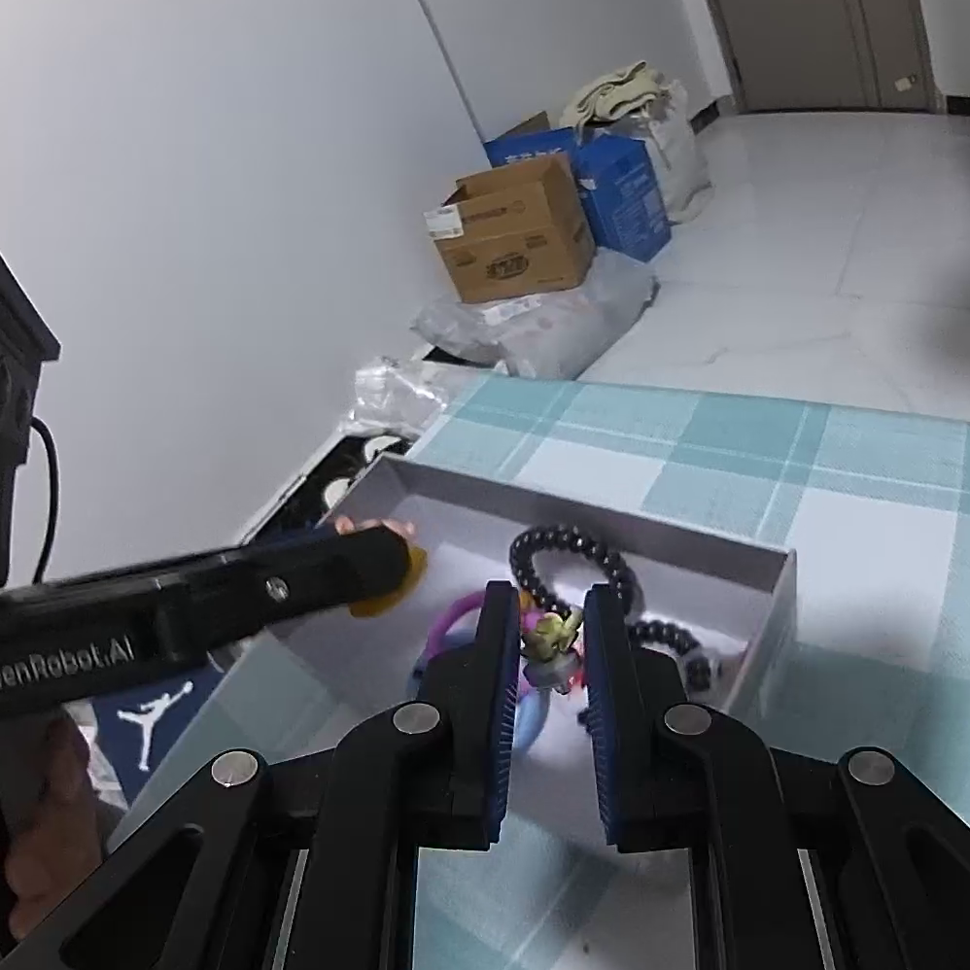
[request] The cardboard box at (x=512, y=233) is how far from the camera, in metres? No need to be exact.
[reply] 1.06 metres
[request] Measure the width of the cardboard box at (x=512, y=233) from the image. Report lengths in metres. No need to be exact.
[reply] 0.29 metres
